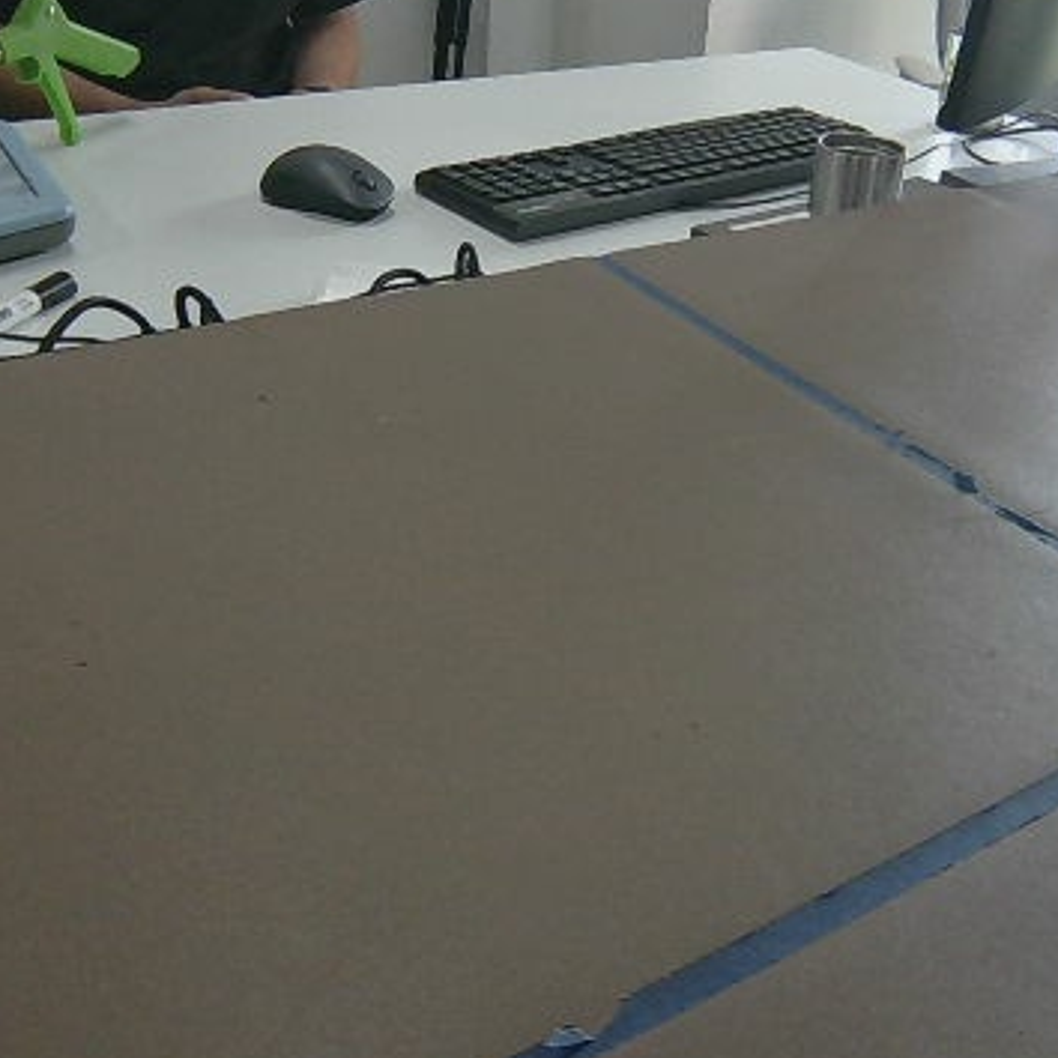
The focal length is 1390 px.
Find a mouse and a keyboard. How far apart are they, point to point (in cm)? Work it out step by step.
Mouse: pixel (324, 180), depth ≈ 103.2 cm
Keyboard: pixel (656, 168), depth ≈ 112.5 cm
Difference in the image plane ≈ 25.1 cm
Depth difference = 112.5 - 103.2 = 9.3 cm
Distance = √(difference in the image plane² + depth difference²) = √(25.1² + 9.3²) = 26.8 cm
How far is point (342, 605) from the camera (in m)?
0.45
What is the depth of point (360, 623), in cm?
43.8
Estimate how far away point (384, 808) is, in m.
0.37
